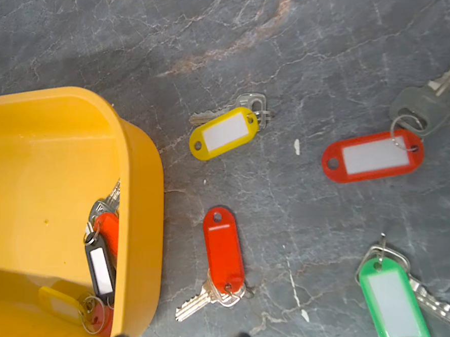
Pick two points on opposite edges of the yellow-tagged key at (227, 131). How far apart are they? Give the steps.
Actual size ≈ 4.9 cm
Edges: (190, 150), (257, 118)
Size in pixels = sqrt((257 - 190)^2 + (150 - 118)^2) = 74 px
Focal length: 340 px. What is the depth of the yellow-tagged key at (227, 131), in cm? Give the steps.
Distance = focal length * actual size / size in pixels = 340 * 4.9 / 74 = 22.5 cm
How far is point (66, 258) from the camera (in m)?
0.27
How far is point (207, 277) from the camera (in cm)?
21.9
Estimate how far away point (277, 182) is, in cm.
20.7
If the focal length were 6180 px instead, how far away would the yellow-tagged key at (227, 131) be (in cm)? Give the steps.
Distance = focal length * actual size / size in pixels = 6180 * 4.9 / 74 = 409.2 cm
